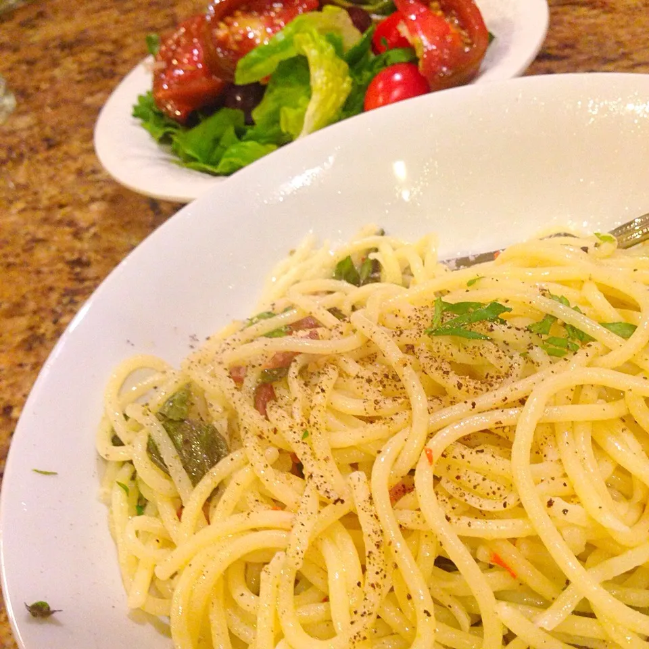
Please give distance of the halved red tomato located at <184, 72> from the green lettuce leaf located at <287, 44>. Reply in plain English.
~1.9 inches

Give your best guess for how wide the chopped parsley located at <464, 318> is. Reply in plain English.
It's about 0.4 inches across.

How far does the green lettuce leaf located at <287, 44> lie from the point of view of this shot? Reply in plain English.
It's about 15.2 inches away.

